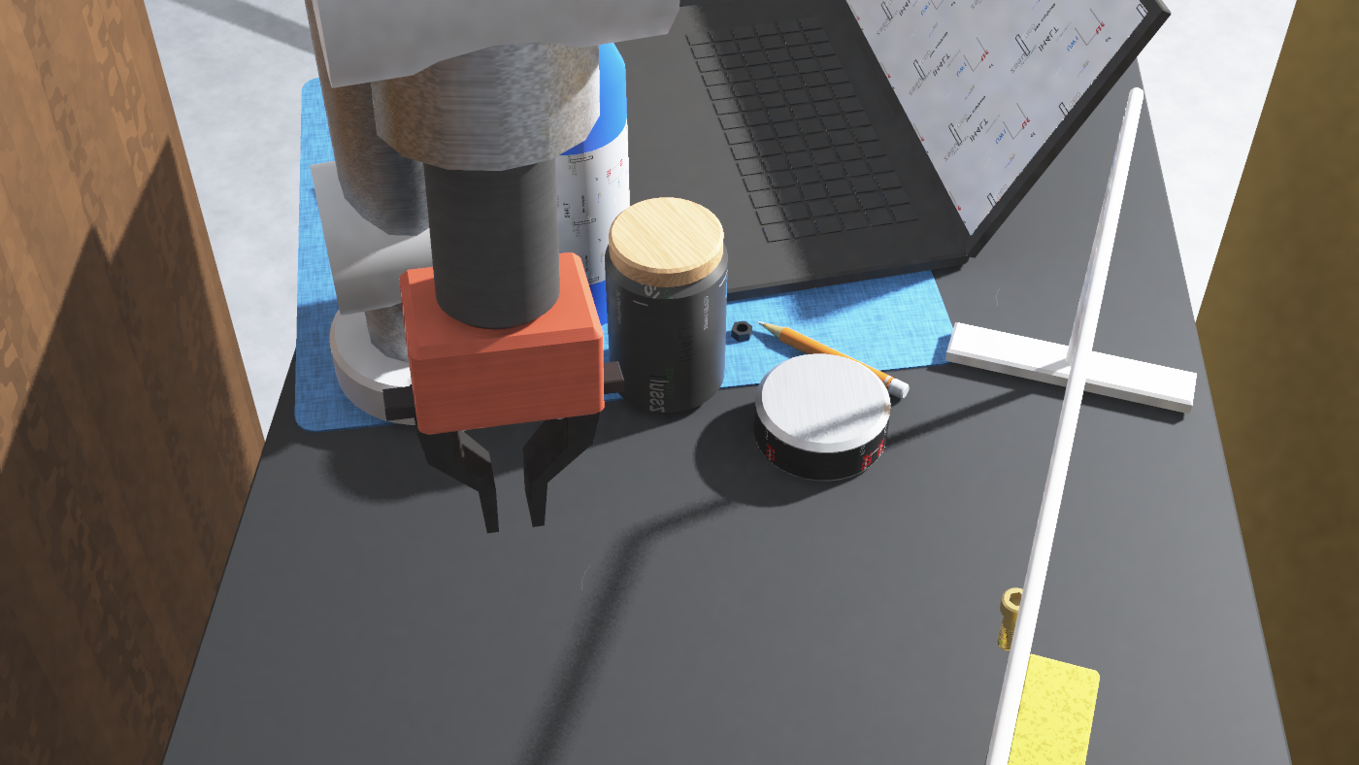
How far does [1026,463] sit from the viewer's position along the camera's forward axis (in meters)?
1.033

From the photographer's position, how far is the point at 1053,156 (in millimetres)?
1102

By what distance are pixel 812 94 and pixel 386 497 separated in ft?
1.602

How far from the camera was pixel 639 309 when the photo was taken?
99.2cm

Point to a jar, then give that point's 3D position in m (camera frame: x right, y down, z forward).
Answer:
[667, 303], at (-0.007, -0.048, 0.983)

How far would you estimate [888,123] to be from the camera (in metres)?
1.254

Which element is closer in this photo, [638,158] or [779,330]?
[779,330]

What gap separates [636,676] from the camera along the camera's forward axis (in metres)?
0.923

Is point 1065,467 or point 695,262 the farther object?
point 695,262

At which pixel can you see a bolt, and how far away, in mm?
(1010, 616), 814 mm

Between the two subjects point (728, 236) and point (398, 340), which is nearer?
point (398, 340)

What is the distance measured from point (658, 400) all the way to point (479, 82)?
1.912 ft

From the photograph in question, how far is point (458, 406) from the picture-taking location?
556 mm

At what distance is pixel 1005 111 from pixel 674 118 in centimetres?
25.8

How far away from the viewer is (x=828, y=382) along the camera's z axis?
1034 mm

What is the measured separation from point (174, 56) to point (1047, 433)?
2.196 m

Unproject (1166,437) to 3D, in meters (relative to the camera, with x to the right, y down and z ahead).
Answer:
(0.312, 0.035, 1.048)

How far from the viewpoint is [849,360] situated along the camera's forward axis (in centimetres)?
104.7

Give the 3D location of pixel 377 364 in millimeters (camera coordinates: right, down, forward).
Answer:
(-193, -11, 1043)
